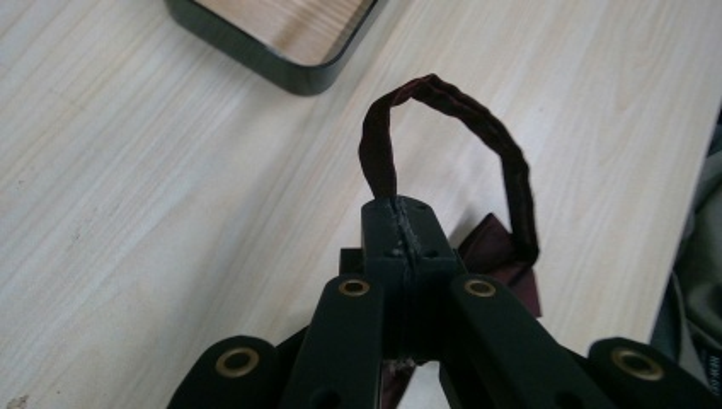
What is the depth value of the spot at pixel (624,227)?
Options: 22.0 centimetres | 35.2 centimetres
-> 22.0 centimetres
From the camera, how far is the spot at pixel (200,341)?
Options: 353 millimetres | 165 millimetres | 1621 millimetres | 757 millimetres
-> 165 millimetres
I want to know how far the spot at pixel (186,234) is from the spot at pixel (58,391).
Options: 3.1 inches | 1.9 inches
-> 3.1 inches
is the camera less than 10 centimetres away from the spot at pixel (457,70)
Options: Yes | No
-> No
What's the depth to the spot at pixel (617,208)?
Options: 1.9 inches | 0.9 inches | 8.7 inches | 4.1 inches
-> 8.7 inches
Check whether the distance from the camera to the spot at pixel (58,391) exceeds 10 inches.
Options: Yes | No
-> No
